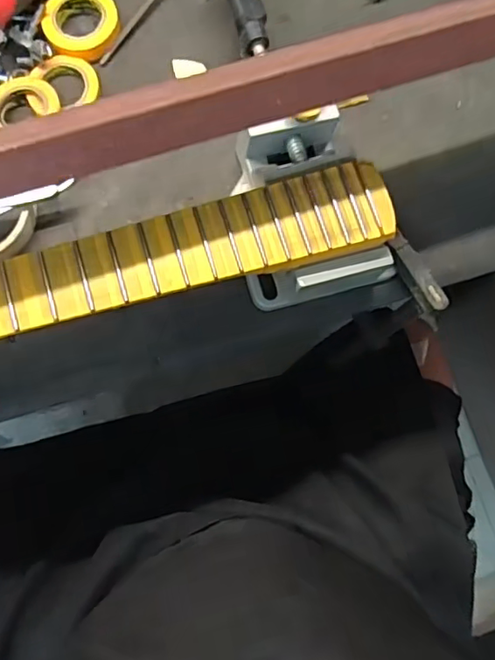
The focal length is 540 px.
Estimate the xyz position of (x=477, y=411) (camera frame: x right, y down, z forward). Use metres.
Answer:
(0.455, 0.161, 1.114)

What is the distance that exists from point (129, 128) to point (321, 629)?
0.288 m

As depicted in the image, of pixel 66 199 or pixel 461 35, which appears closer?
pixel 461 35

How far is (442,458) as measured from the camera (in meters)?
0.565

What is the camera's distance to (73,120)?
0.273m

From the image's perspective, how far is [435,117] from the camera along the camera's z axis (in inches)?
17.56

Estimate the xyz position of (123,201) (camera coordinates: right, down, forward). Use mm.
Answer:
(-96, -100, 414)

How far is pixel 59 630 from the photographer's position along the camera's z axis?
0.451 m

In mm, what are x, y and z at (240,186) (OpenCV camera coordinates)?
(-7, -111, 418)

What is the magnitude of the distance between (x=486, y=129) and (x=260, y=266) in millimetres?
247

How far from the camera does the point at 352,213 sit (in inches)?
14.15

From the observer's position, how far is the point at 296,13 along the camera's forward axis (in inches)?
18.20

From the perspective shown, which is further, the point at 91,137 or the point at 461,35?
the point at 461,35

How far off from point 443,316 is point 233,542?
798mm

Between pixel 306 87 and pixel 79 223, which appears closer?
pixel 306 87

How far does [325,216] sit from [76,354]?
0.205 m

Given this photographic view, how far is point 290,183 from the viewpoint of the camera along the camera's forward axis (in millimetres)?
363

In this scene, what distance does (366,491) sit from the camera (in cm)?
53.9

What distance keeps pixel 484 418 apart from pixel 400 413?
617 millimetres

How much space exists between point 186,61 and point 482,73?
241 millimetres

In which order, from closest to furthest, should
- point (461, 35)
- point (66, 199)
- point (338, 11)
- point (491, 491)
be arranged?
point (461, 35) → point (66, 199) → point (338, 11) → point (491, 491)

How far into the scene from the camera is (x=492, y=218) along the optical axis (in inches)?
17.24

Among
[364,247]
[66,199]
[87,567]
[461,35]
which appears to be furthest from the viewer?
[87,567]
